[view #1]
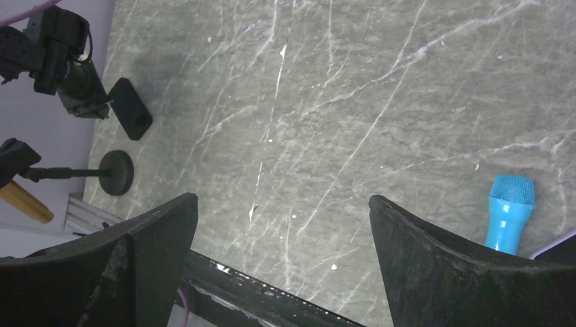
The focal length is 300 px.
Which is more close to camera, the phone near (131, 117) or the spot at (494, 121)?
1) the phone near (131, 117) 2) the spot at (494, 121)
2
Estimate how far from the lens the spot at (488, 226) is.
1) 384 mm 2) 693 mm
1
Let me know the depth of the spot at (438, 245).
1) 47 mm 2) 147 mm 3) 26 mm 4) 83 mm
4
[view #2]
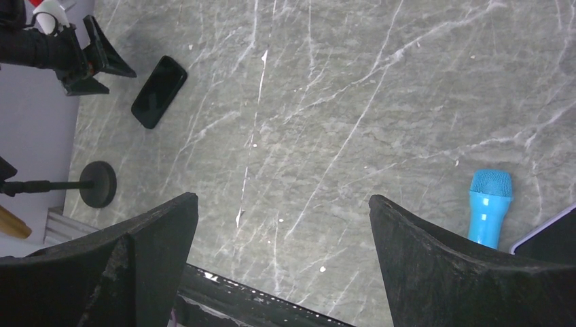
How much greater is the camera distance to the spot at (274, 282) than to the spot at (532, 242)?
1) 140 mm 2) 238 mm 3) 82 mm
1
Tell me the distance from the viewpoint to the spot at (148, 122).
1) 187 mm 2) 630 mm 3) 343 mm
2
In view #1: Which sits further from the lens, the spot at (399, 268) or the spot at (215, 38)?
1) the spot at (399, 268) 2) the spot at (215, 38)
2
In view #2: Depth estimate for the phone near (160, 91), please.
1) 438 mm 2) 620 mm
2
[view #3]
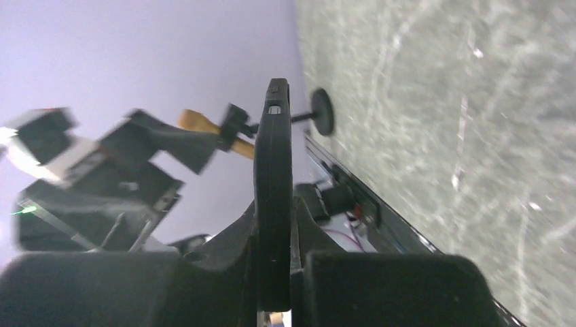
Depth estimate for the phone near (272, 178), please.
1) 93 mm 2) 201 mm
1
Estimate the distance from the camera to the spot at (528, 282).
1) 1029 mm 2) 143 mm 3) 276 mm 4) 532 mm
3
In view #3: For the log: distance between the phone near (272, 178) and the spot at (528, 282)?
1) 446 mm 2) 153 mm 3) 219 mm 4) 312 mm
4
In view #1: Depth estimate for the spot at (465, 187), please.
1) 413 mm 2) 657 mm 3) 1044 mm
1
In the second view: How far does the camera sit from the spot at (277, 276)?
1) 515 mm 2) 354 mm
1
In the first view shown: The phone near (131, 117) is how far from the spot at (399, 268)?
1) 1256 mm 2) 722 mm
2
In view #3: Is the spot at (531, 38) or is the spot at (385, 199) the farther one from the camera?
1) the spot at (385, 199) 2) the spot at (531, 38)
1
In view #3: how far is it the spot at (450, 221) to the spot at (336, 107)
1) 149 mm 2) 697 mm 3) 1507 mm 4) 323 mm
4
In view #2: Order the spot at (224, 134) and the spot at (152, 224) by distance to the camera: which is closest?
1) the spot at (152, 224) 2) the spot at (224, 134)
1
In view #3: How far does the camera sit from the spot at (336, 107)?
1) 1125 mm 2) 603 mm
2
